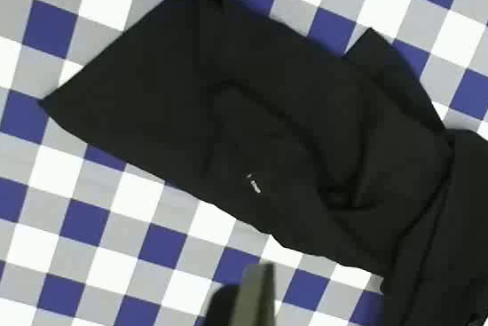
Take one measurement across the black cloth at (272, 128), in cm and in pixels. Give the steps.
True span ~ 47.8 cm
Edges: (149, 13), (480, 323)
Span in the image = sqrt((480 - 149)**2 + (323 - 13)**2) = 453 px
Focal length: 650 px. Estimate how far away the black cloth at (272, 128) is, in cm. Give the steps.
Depth = focal length * true span / span in the image = 650 * 47.8 / 453 = 68.6 cm
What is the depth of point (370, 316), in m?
0.734
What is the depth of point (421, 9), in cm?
62.6
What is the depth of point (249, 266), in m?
0.695
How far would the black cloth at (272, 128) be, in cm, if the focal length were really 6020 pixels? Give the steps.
Depth = focal length * true span / span in the image = 6020 * 47.8 / 453 = 635.2 cm
